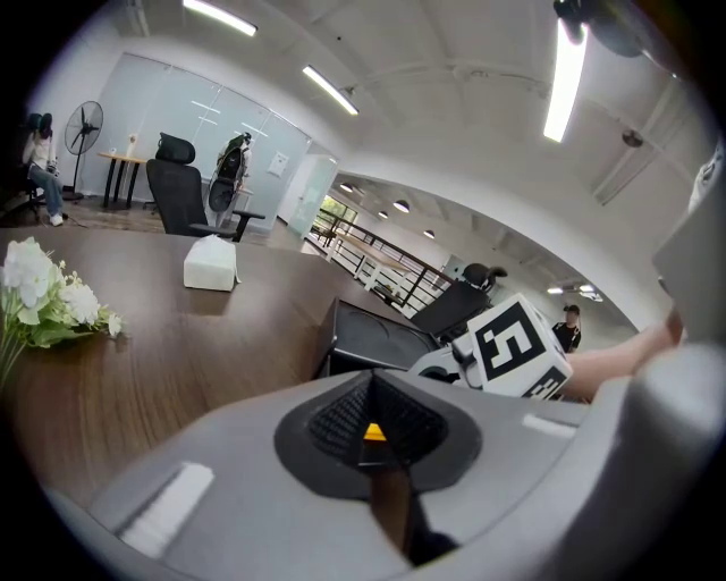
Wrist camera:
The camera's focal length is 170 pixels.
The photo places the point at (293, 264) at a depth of 55.9 centimetres.
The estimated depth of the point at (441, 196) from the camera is 246.1 centimetres.
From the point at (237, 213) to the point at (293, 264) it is 92.4 centimetres.
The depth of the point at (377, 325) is 31.6 centimetres.
